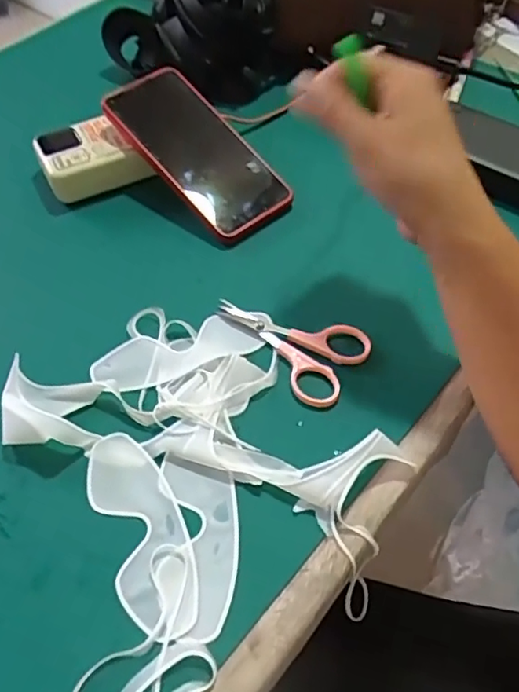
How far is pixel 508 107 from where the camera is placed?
57.8 centimetres

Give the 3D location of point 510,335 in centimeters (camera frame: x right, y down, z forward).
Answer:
(14.2, -0.6, 33.7)

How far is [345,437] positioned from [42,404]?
19.5cm

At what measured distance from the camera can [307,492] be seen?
0.342 m

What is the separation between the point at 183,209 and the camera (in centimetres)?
49.2

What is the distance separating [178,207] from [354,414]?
0.229 meters

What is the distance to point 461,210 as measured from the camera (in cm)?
32.7

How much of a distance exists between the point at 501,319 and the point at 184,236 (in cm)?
26.3

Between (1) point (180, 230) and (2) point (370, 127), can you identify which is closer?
(2) point (370, 127)

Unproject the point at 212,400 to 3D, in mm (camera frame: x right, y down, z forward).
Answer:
(-30, 35, 384)

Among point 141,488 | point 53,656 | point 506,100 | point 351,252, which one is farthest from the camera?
point 506,100

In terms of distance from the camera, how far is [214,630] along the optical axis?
1.004ft

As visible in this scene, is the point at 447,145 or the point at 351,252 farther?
the point at 351,252

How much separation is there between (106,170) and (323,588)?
369mm

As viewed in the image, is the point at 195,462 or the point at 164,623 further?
the point at 195,462

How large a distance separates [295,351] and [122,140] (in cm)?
24.6

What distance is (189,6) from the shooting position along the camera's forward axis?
0.581 metres

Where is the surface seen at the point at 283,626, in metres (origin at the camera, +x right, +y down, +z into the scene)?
(0.012, 0.147, 0.307)

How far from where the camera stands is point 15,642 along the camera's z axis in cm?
31.2

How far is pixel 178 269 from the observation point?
1.600 feet

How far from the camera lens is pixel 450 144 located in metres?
0.327

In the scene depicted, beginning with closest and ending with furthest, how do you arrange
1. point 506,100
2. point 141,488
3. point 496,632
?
1. point 141,488
2. point 496,632
3. point 506,100

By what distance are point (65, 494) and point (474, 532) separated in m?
0.669
